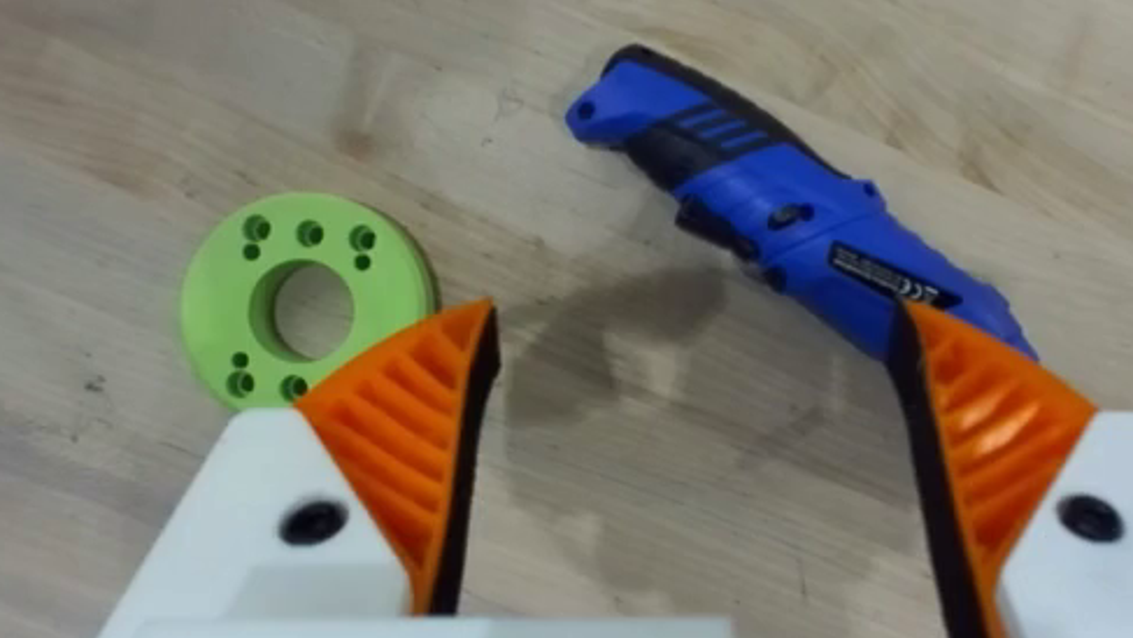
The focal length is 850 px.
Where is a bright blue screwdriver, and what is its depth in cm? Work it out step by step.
Pixel: (803, 236)
Edge pixels: (768, 284), (842, 174)
Apparent size = √((842 − 768)² + (284 − 174)²) = 133 px
Real size ≈ 4.9 cm
Depth = focal length × real size / apparent size = 850 × 4.9 / 133 = 31.3 cm
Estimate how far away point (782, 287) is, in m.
0.317
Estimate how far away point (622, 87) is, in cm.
30.7
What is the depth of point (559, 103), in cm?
33.9
